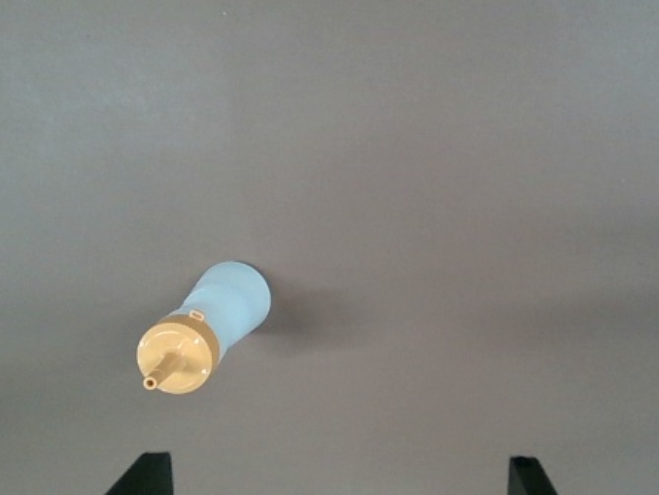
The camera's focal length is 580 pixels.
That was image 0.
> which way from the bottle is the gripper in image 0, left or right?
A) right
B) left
A
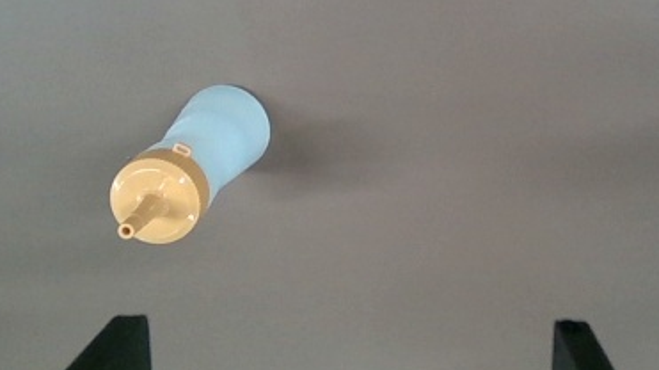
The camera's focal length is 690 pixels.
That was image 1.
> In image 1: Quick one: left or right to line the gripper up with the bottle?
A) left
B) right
A
